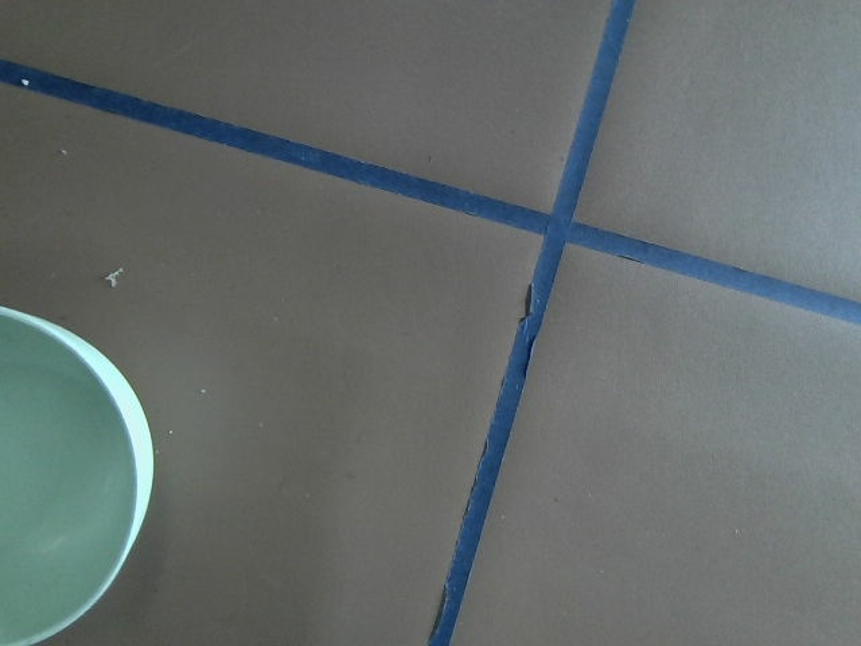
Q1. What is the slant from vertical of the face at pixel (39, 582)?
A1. 25 degrees

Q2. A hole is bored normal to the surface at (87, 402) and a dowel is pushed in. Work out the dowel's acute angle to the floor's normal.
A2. 10 degrees

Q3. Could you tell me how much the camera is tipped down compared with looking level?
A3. 86 degrees

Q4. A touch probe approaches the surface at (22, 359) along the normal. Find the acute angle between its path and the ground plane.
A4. 46 degrees

